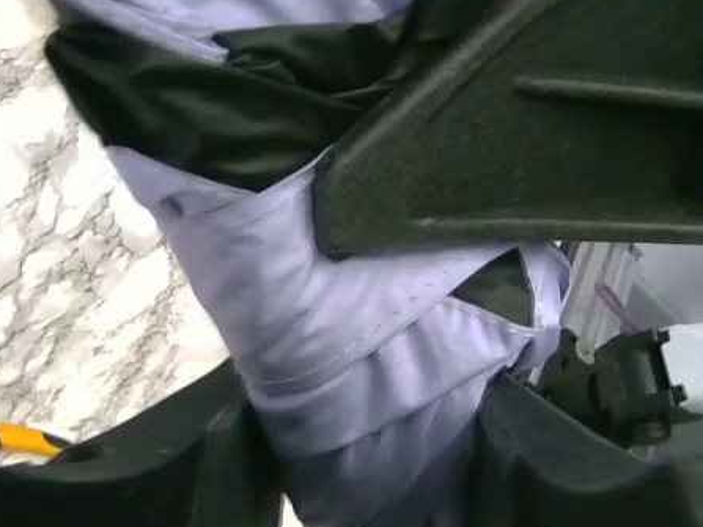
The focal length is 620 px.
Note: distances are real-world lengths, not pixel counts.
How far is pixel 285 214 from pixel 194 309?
0.385 meters

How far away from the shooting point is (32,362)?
15.29 inches

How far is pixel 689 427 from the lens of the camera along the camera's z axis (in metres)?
0.680

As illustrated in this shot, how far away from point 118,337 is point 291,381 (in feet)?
1.178

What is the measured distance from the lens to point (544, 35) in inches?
3.40

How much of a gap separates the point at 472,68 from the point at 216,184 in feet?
0.126

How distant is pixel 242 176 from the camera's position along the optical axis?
85 mm

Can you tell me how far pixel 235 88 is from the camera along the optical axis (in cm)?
8.3

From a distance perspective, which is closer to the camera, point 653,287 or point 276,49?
point 276,49

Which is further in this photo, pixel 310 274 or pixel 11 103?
pixel 11 103

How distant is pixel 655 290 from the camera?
0.780 m

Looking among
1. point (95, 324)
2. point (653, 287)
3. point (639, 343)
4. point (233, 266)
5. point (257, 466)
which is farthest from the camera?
point (653, 287)

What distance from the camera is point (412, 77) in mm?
88

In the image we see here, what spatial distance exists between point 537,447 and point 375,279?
35 mm

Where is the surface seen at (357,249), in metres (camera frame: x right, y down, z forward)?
(0.001, -0.002, 0.090)

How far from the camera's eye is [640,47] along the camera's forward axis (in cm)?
9.3

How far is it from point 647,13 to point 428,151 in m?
0.041

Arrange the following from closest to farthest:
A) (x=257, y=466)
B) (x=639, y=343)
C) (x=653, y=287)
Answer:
(x=257, y=466) → (x=639, y=343) → (x=653, y=287)

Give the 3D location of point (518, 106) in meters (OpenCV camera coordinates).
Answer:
(0.025, -0.023, 0.090)

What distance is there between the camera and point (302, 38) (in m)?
0.086

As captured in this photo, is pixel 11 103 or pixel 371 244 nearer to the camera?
pixel 371 244

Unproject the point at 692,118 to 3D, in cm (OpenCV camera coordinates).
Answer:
(5.9, -2.5, 10.3)
